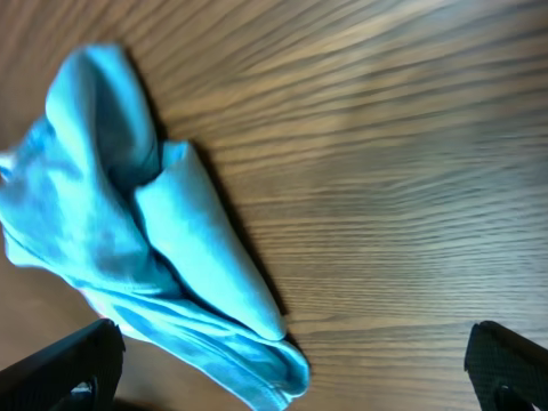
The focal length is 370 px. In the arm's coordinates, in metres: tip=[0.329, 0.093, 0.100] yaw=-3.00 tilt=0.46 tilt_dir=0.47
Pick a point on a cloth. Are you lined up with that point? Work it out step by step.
Cloth: pixel (104, 201)
Where the gripper would land: (393, 165)
Gap right in the picture ~ -0.145 m
Gap up in the picture ~ -0.030 m
Picture right, in the arm's axes = (cos(yaw), sin(yaw)) = (cos(-3.00), sin(-3.00)) = (-0.990, -0.141)
Picture up, in the arm's axes = (-sin(yaw), cos(yaw)) = (0.141, -0.990)
Move = gap right * picture right + gap up * picture up = -0.145 * (-0.990, -0.141) + (-0.030) * (0.141, -0.990) = (0.139, 0.050) m
Goal = tip + move = (0.329, 0.093) + (0.139, 0.050) = (0.468, 0.143) m
Length of the move = sqrt(0.139**2 + 0.050**2) = 0.148 m
Lined up (within 0.02 m)? 0.148 >= 0.02, so no
